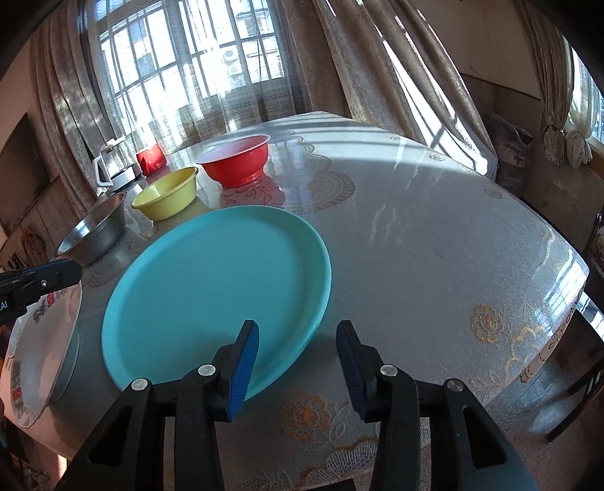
<question>distance from camera to the surface at (248,297)?</question>
<answer>16.2 centimeters</answer>
<question>The surface at (288,87) closer than the surface at (193,362)?</question>
<answer>nope</answer>
<question>Which is at less depth: the surface at (266,411) or the surface at (273,321)?</question>
<answer>the surface at (266,411)</answer>
<question>Given the surface at (340,277) and the surface at (327,132), return the one farther from the camera.</question>
<answer>the surface at (327,132)</answer>
